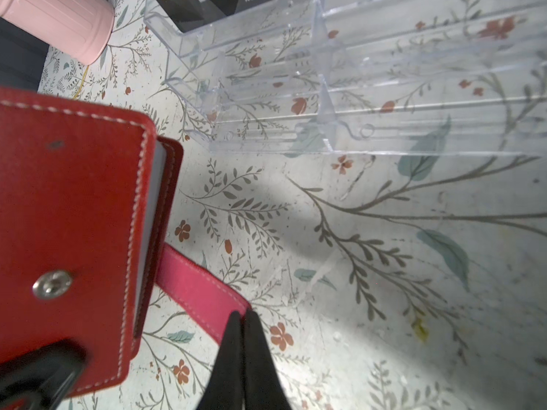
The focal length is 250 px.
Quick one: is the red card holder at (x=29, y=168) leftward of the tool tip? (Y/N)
Y
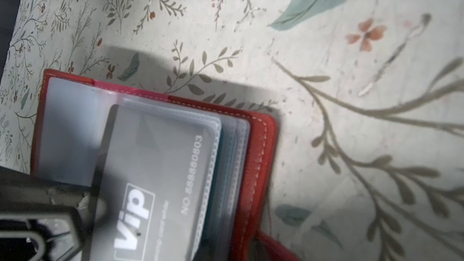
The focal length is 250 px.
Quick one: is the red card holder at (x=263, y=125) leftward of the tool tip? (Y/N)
N
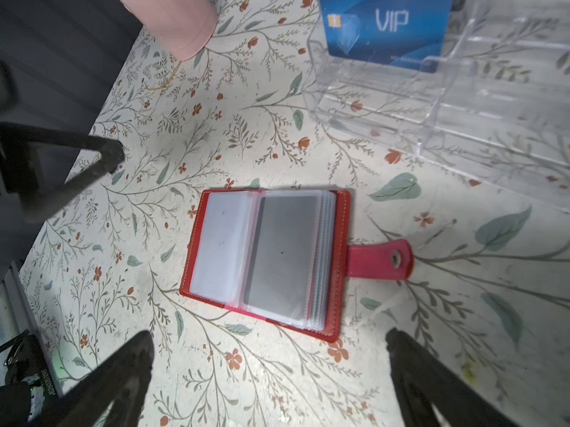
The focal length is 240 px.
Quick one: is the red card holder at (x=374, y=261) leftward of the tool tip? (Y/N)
N
